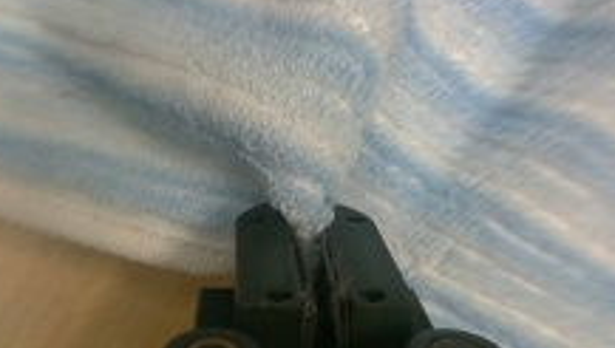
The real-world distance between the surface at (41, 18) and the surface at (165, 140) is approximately 3 centimeters.
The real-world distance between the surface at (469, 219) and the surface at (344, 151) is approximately 4 centimeters.
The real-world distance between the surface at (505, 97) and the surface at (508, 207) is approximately 2 centimeters.
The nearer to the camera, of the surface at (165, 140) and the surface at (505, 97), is the surface at (165, 140).
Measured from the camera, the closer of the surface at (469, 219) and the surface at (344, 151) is the surface at (344, 151).
